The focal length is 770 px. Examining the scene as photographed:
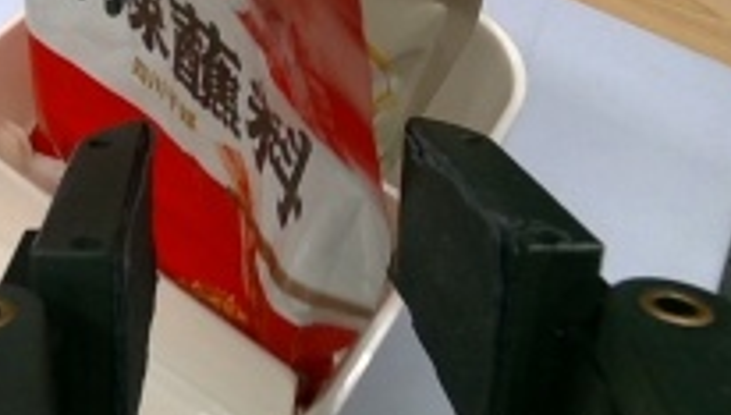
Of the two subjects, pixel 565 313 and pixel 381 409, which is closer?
pixel 565 313

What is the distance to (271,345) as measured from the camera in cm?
17.5

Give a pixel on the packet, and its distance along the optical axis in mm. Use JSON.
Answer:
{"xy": [207, 58], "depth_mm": 157}

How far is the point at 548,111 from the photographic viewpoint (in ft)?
1.022

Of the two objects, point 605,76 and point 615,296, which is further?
point 605,76

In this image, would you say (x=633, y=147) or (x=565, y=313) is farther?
(x=633, y=147)

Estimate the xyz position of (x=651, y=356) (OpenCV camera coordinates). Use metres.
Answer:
(0.022, 0.012, 0.069)

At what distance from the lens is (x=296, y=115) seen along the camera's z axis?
134 mm

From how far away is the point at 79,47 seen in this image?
0.194 m

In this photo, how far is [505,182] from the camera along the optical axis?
0.287 ft

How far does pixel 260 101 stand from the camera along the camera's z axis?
146 millimetres

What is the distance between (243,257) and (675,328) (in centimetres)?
12.2

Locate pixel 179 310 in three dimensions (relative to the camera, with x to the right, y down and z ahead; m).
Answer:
(-0.048, 0.026, 0.195)

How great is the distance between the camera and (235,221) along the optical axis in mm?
184

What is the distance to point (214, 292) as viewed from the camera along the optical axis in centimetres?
18.9

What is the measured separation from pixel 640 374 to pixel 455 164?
3.1 cm

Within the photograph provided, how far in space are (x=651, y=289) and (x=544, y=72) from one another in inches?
10.06

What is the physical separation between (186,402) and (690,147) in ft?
0.688
